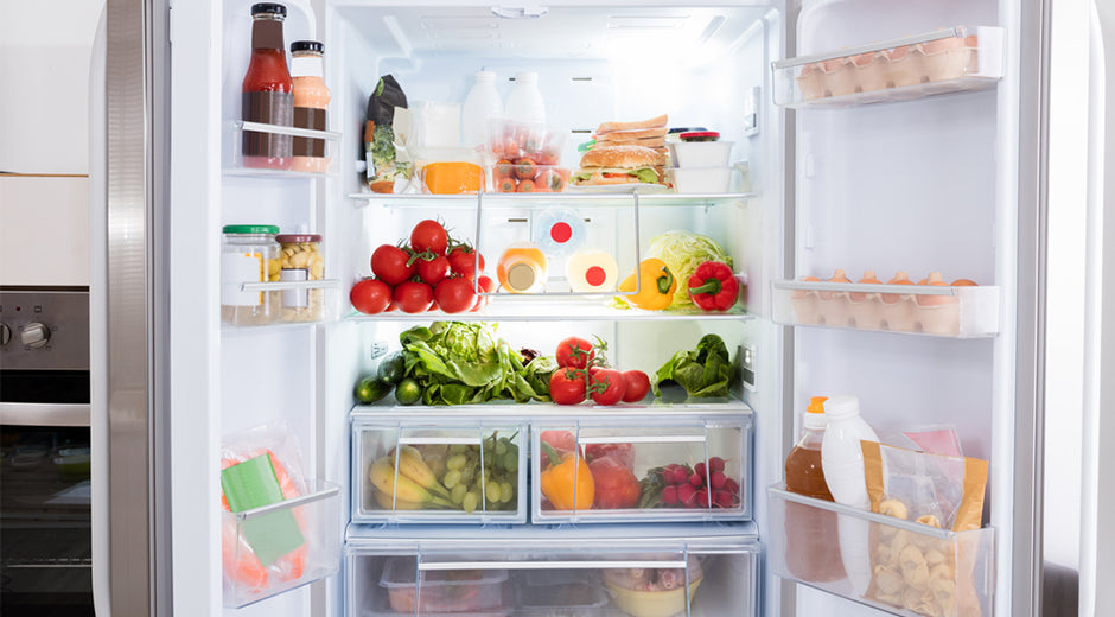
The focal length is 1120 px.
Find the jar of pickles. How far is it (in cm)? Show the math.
Location: (249, 268)
Edge pixels: (248, 324), (250, 226)
Size in pixels = √((250 - 248)² + (324 - 226)²) = 98 px
Real size ≈ 13.5 cm
Distance from the camera = focal length · real size / size in pixels = 1120 · 13.5 / 98 = 154.3 cm
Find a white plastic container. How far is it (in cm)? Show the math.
Location: (847, 482)
Edge pixels: (840, 396), (859, 593)
Size in pixels = √((859 - 840)² + (593 - 396)²) = 198 px
Real size ≈ 27.3 cm
Distance from the camera = focal length · real size / size in pixels = 1120 · 27.3 / 198 = 154.4 cm
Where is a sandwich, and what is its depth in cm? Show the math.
Location: (619, 166)
Edge pixels: (573, 175), (664, 163)
Size in pixels = √((664 - 573)² + (175 - 163)²) = 92 px
Real size ≈ 16.3 cm
Distance from the camera = focal length · real size / size in pixels = 1120 · 16.3 / 92 = 198.4 cm
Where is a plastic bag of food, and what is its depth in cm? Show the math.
Location: (255, 488)
Edge pixels: (261, 426), (261, 590)
Size in pixels = 590 - 426 = 164 px
Real size ≈ 23.0 cm
Distance from the camera = focal length · real size / size in pixels = 1120 · 23.0 / 164 = 157.1 cm
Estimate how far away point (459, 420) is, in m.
1.966
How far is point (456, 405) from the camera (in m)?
2.033
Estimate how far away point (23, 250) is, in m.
1.477
